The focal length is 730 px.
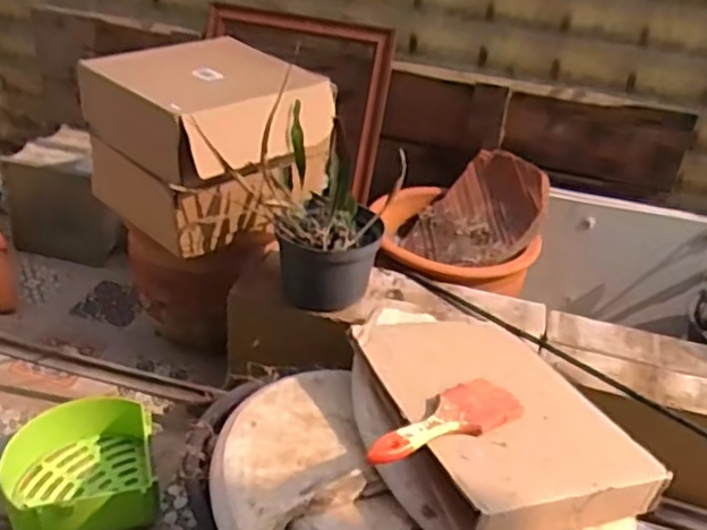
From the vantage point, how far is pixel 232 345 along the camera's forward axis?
40.15 inches

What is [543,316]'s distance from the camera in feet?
3.327

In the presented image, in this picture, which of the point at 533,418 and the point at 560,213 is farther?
the point at 560,213

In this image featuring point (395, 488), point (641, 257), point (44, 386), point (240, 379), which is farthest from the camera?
point (641, 257)

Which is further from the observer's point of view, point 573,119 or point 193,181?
point 573,119

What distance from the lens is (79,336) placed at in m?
1.198

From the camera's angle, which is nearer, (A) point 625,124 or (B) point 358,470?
(B) point 358,470

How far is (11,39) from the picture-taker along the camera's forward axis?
1.485m

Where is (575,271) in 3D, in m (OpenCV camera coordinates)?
(0.378, 0.011, 1.252)

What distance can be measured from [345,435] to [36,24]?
1.055 metres

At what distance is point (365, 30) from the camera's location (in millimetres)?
1275

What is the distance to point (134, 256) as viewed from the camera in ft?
3.537

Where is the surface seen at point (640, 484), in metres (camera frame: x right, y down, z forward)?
(0.283, 0.216, 0.723)

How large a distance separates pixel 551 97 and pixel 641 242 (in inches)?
11.11

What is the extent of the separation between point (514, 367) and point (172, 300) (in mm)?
509

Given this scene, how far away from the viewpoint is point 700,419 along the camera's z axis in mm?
879

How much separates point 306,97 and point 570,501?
622 millimetres

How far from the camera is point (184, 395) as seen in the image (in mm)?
1021

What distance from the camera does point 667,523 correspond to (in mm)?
938

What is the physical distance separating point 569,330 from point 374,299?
26.8 cm

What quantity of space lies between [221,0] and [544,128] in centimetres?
60.9

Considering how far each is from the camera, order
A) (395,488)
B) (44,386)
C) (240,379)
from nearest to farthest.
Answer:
(395,488)
(240,379)
(44,386)

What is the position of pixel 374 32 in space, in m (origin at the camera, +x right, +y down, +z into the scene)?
(0.036, -0.403, 1.270)
